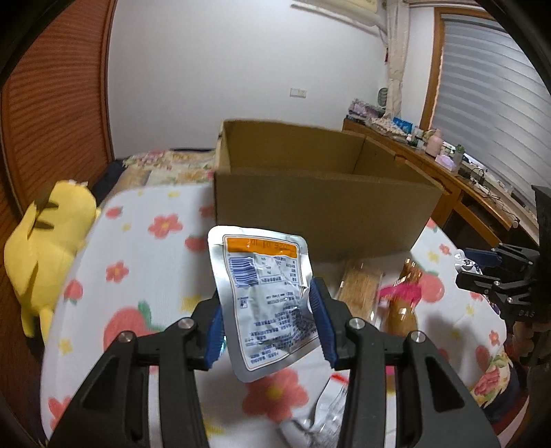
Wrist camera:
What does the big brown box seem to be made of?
Cardboard, by its look

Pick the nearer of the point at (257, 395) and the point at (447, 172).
point at (257, 395)

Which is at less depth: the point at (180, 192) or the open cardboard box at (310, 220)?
open cardboard box at (310, 220)

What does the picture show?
A black gripper is at a packet above a table with a flowered cloth, with a big brown box and small items on it, in a room with windows.

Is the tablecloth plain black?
No, the tablecloth is pale with a flower pattern.

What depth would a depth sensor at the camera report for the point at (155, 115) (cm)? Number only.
157.0

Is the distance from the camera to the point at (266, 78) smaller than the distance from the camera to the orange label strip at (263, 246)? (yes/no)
No

